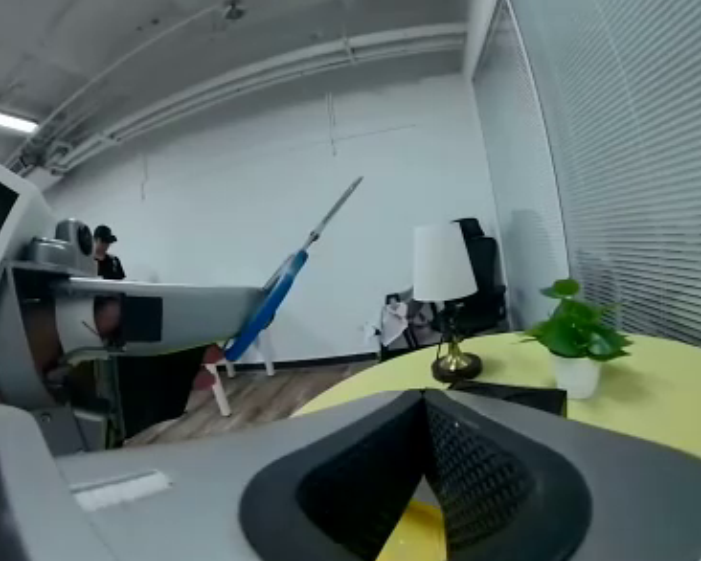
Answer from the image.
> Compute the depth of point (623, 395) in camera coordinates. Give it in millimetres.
Around 377 mm.
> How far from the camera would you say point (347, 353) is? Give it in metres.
Around 2.836 m.
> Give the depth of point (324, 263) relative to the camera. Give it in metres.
Around 2.768 m.
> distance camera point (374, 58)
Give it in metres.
Around 2.051 m.
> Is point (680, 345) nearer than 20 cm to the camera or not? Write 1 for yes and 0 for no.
0
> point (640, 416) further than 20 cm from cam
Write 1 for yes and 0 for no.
1
